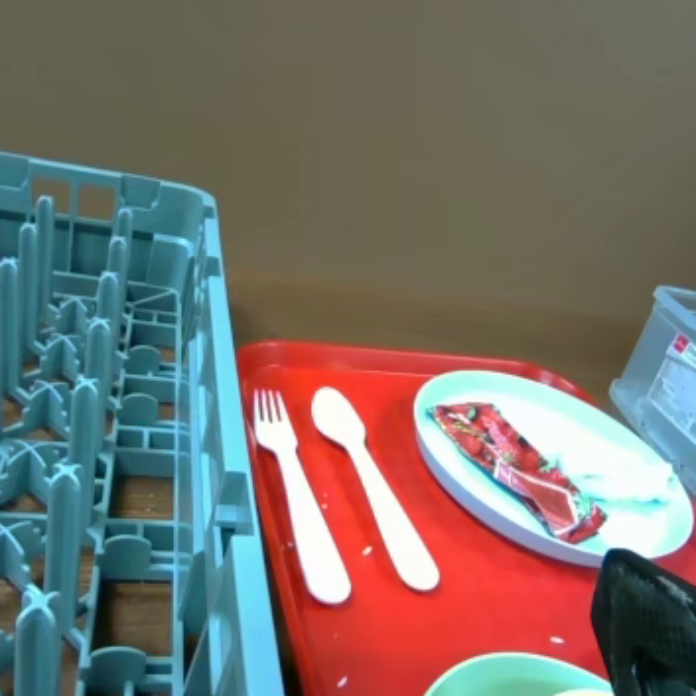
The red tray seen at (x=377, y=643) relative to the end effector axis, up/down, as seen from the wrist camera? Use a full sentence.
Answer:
The end-effector-frame vertical offset from the gripper line to the red tray comes out to 6.7in down.
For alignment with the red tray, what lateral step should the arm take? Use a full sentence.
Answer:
Lining my fingers up with the red tray takes a sideways move of 1.6in to the right.
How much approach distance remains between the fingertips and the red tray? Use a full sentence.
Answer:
Only counting the approach direction, the red tray is forward of the fingertip plane by 5.1in.
